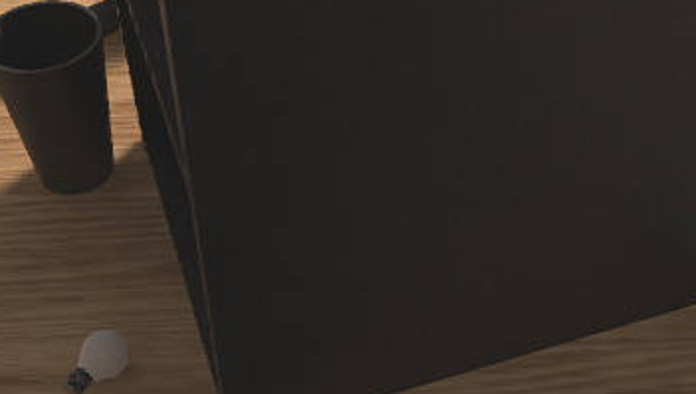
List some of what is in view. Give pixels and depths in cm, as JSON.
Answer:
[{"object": "cup", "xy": [58, 96], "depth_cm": 51.2}, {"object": "bulb", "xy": [98, 361], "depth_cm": 47.1}]

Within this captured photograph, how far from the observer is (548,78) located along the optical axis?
1.164 ft

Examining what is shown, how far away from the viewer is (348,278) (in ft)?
1.316

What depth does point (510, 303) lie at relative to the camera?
0.462 m

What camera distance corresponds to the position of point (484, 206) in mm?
399

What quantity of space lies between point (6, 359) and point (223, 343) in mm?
161

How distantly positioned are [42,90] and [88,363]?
15.3cm

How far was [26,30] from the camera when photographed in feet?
1.790

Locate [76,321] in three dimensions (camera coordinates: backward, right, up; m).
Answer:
(-0.513, -0.152, -0.070)

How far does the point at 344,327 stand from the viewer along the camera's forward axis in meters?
0.427

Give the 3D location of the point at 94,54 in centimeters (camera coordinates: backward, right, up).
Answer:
(-51.4, -14.3, 8.1)

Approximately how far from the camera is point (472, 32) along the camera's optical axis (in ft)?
1.066

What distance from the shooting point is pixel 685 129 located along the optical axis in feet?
1.341
